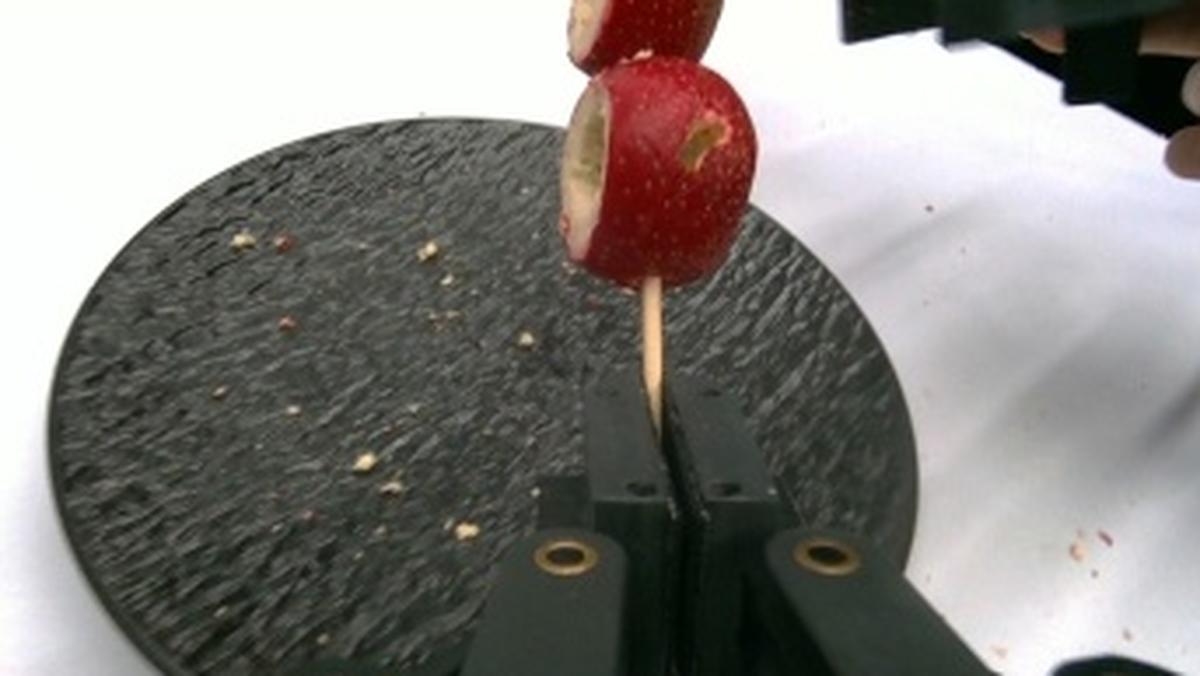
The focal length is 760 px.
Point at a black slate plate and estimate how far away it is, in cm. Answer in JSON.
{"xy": [260, 362], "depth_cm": 18.8}
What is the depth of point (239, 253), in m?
0.205
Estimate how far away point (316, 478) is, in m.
0.172
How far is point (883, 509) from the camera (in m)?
0.182
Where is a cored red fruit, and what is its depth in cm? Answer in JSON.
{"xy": [659, 141], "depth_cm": 9.1}
